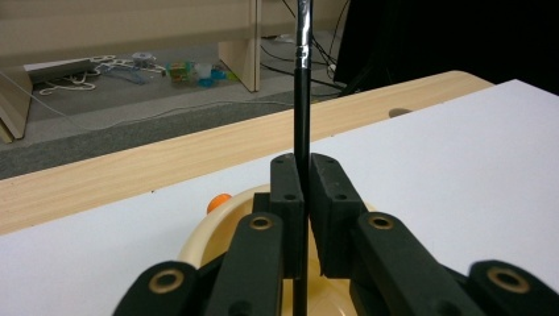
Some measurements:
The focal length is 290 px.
Judging by eye, the pot at <210, 221> is 0.12 m from the camera.
The z-distance from the camera to the spot at pixel <41, 240> is 0.21 m.
Along the optical axis, the spot at pixel <128, 115> lies beyond the spot at pixel <44, 42> by 0.35 m.
The estimated depth of the spot at pixel <224, 32> from the camera is 1.35 m.
